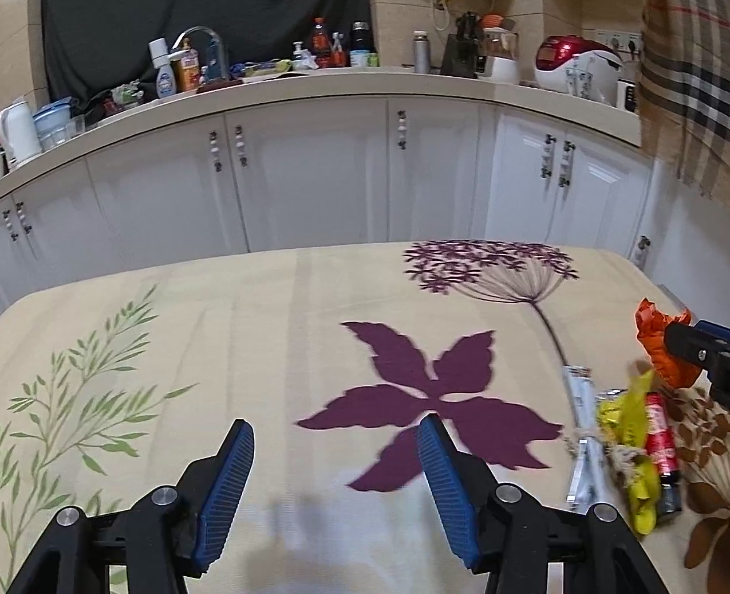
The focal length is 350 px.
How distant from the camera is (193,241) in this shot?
0.962 m

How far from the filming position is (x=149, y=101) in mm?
1117

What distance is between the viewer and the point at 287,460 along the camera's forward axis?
0.148 metres

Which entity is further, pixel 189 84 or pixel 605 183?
pixel 189 84

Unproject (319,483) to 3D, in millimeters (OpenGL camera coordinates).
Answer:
(-19, -82, -138)

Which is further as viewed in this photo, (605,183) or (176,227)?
(176,227)

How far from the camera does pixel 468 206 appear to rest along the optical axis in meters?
1.117

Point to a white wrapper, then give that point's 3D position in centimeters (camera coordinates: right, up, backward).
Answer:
(583, 446), at (10.7, -6.7, -13.3)

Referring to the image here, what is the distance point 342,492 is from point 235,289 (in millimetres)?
186

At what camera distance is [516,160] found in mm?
906

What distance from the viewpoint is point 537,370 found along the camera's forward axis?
7.57 inches

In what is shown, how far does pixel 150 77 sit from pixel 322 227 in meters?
1.053

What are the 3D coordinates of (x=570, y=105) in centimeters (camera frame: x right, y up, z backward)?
(46.9, 44.5, -60.8)

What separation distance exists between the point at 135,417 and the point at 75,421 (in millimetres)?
51

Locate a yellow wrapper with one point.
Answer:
(634, 458)

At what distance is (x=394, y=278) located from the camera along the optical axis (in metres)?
0.273

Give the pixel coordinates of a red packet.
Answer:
(661, 446)

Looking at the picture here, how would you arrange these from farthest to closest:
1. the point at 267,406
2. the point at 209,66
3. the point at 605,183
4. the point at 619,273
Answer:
the point at 209,66
the point at 605,183
the point at 619,273
the point at 267,406

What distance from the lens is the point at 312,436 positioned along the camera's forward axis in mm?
160

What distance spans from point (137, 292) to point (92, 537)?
27.5 cm

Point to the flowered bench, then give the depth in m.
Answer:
(228, 320), 0.235 m
